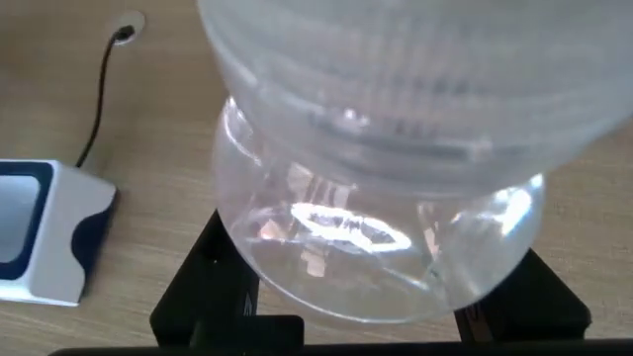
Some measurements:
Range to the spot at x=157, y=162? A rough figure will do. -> ~12 inches
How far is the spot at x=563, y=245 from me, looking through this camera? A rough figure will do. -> ~10 inches
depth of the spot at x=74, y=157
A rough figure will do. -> ~13 inches
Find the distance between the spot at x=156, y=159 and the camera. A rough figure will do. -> ~12 inches
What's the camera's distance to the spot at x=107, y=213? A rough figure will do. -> ~12 inches
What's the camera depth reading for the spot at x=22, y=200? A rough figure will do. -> ~11 inches
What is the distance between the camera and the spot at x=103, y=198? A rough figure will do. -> ~12 inches
